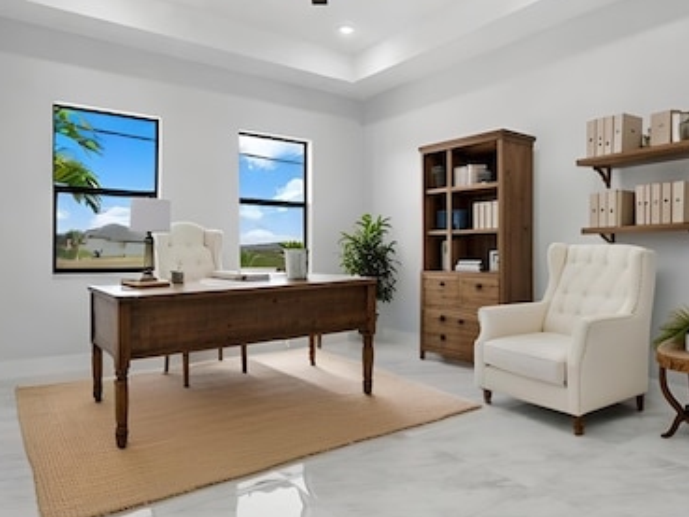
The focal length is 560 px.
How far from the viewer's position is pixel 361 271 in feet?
19.1

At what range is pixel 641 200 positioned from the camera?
11.2 ft

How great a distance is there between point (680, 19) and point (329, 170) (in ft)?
12.2

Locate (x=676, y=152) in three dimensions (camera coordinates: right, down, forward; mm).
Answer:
(2064, -660, 3240)

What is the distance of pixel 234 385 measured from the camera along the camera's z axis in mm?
4097

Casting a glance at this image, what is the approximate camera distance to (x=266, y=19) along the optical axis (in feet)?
16.6

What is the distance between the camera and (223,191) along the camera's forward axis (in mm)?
5500

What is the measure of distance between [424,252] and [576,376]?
2.34 metres

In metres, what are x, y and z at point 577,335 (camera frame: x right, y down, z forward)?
(1.27, 0.41, 2.90)

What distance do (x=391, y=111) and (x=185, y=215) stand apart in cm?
241

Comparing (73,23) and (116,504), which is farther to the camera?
(73,23)

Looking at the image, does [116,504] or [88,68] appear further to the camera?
[88,68]

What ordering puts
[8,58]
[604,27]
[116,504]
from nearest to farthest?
[116,504]
[604,27]
[8,58]

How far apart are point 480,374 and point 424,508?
1474 millimetres

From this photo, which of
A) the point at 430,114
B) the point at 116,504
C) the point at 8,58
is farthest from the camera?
the point at 430,114

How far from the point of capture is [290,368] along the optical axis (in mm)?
4605

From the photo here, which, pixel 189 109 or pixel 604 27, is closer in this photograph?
pixel 604 27

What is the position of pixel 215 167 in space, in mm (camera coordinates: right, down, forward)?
(-1193, -871, 5461)

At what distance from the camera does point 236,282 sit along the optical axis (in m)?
3.51

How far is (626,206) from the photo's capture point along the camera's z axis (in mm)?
3552

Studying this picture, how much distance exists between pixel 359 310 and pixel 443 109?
2557 mm

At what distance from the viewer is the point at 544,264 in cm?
442

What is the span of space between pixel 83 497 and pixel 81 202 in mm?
3212
